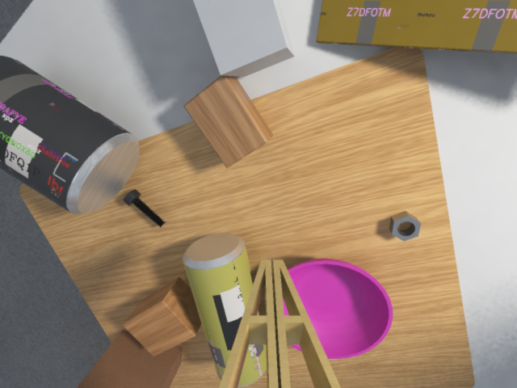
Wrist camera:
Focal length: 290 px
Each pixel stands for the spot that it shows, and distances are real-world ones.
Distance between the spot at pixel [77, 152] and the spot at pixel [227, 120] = 100 mm
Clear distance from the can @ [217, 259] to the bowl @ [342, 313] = 9 mm
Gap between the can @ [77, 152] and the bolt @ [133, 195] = 6 mm
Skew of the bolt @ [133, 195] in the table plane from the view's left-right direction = 43°
